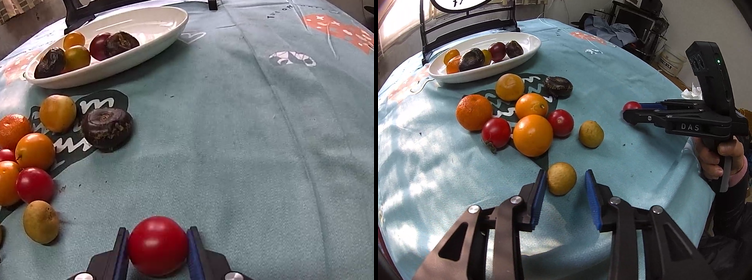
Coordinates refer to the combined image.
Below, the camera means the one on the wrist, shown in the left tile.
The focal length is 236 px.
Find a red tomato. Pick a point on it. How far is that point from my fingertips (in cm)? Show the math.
Where the fingertips would meet: at (162, 240), depth ≈ 12.9 cm
Red tomato: at (157, 245), depth ≈ 10.5 cm
Forward = object depth - fingertip depth = 10.5 - 12.9 = -2.4 cm
Right of the fingertips ≈ -0.2 cm
Down from the fingertips ≈ -0.4 cm
Distance = √(forward² + right² + down²) = √((-2.4)² + (-0.2)² + (-0.4)²) = 2.4 cm
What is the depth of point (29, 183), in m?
0.16
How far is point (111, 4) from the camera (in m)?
0.46
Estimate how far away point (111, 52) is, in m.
0.24
